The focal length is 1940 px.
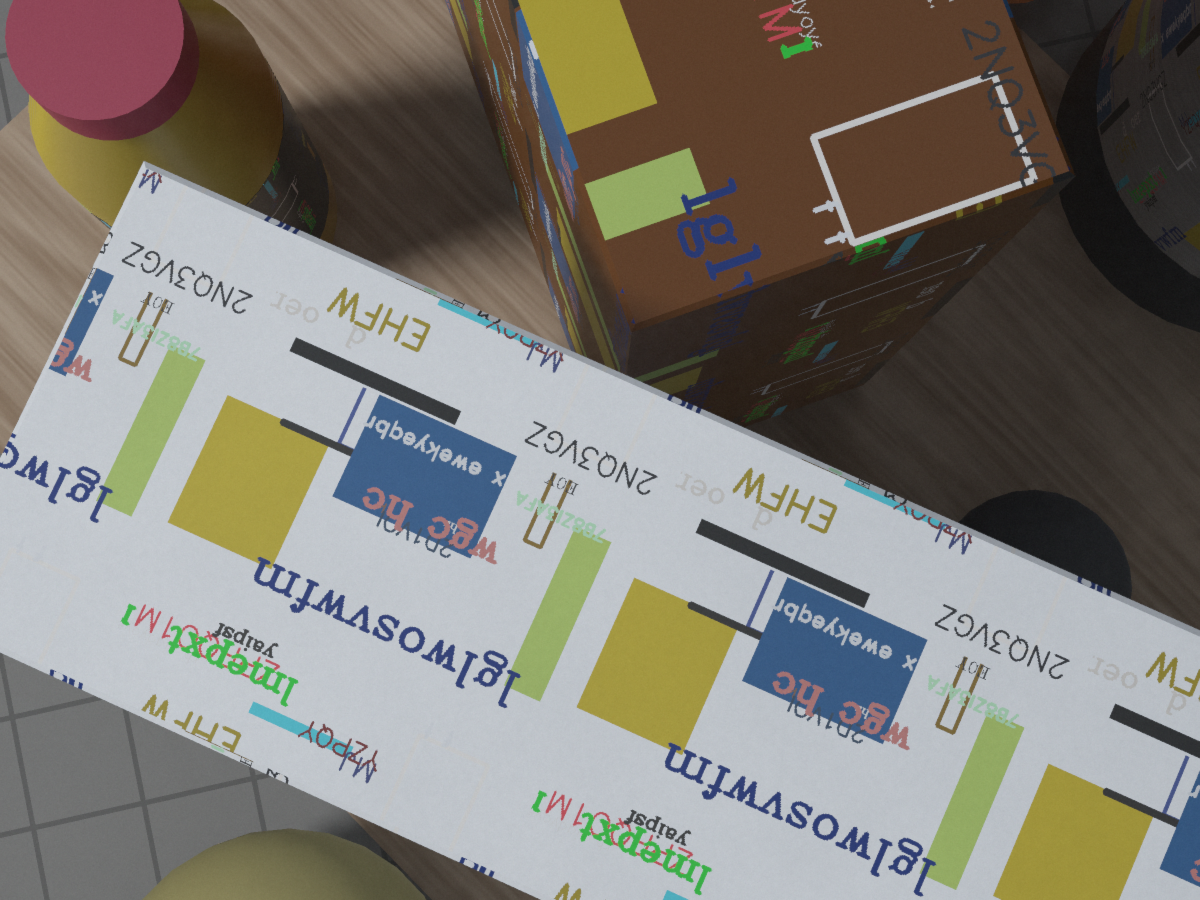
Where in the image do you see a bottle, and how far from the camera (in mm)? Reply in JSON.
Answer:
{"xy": [163, 106], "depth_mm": 330}

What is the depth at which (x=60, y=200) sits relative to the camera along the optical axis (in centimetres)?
46.0

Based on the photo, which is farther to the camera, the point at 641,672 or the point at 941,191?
the point at 941,191

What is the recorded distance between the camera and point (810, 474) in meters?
0.227

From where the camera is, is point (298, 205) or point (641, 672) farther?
point (298, 205)

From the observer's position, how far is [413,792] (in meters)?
0.223

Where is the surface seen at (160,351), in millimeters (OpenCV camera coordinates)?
(-52, -12, 228)

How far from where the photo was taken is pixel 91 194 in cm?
35.9

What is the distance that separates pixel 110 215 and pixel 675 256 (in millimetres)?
151

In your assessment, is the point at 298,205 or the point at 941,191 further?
the point at 298,205

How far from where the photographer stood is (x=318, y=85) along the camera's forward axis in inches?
18.21

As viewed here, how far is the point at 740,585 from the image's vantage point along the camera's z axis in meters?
0.225

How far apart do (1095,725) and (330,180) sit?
0.915 feet

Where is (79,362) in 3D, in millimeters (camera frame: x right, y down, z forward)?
(-61, -10, 228)

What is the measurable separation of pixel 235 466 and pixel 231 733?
0.102 feet

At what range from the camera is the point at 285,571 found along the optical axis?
0.225 metres

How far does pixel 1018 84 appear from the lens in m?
0.256
